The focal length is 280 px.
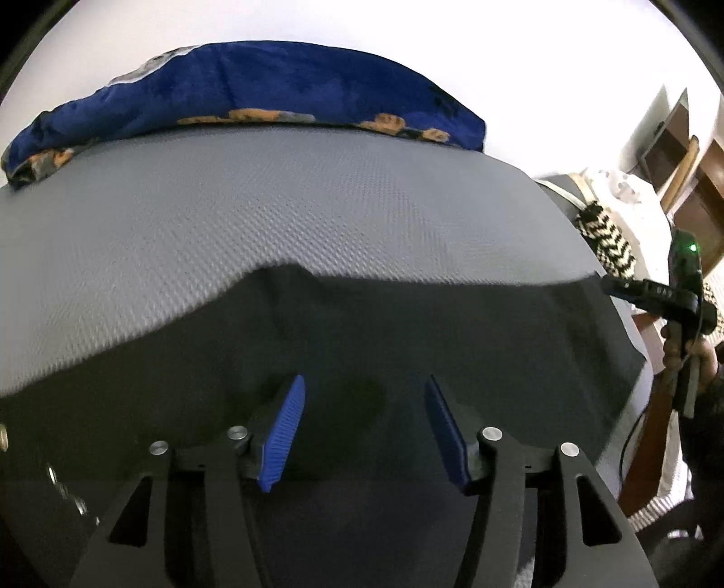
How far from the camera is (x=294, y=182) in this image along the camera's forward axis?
22.7 centimetres

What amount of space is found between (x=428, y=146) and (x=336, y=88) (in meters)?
0.182

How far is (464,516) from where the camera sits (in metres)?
0.113

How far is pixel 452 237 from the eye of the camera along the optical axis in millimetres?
255

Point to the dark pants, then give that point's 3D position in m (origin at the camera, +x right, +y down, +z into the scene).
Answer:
[385,344], at (0.013, 0.023, 0.160)

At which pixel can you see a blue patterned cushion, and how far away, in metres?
[254,86], 0.221 metres

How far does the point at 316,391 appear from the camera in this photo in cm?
13.2

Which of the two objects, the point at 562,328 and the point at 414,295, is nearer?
the point at 414,295

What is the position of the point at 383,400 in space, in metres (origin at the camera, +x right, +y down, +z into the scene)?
(0.011, 0.051, 0.141)

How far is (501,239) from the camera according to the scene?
0.957 ft

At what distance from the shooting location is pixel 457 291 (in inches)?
8.23

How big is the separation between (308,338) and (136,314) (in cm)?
10.6

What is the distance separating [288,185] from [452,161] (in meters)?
0.288

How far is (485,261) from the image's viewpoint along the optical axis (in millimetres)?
253

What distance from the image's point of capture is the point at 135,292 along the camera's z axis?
5.08 inches

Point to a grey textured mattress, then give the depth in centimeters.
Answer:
[272, 217], 19.6 centimeters

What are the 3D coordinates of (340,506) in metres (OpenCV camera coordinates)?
(-0.010, 0.093, 0.103)

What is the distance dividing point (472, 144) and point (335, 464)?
21.13 inches

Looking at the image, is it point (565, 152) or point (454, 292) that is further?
point (565, 152)

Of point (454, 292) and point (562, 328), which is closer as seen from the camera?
point (454, 292)
